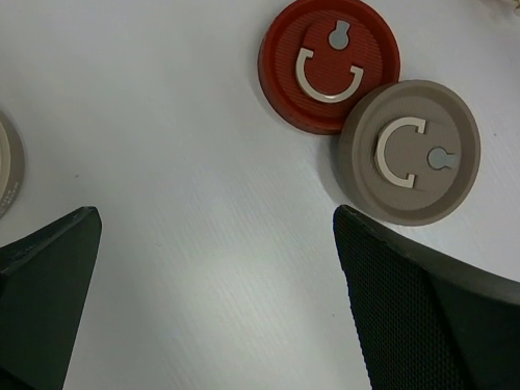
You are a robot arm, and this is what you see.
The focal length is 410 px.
To close the horizontal gap between the taupe lid @ (409,143) and the gripper by moving only the gripper, should it be shifted left or right? Return JSON.
Answer:
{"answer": "right"}
With x counting up from the image's left edge, would assigning the red lid @ (328,49)'s x to the taupe lid @ (409,143) by mistake give an x that is too small or too large? Return JSON.
Answer:
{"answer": "too small"}
Scanning this photo from bottom to top, which do you reach first, the taupe lid @ (409,143) or the red lid @ (328,49)? Return JSON.
Answer:
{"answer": "the taupe lid"}
